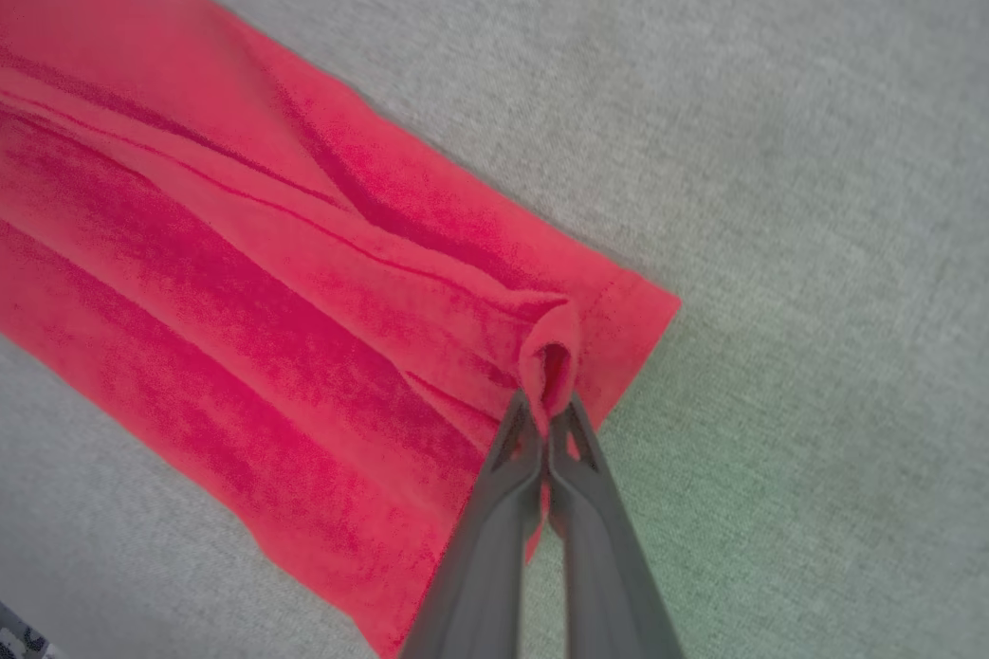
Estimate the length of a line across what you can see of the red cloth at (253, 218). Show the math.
Actual span ≈ 13.0 cm
Edges: (99, 404), (356, 96)
Apparent span = √((356 − 99)² + (404 − 96)²) = 401 px
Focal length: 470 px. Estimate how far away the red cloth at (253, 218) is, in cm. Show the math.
Distance from the camera = focal length × actual span / apparent span = 470 × 13.0 / 401 = 15.2 cm
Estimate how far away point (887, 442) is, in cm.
12.6
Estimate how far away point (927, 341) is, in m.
0.127
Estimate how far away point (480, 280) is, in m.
0.129
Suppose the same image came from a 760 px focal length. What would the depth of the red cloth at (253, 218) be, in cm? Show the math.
Distance from the camera = focal length × actual span / apparent span = 760 × 13.0 / 401 = 24.6 cm
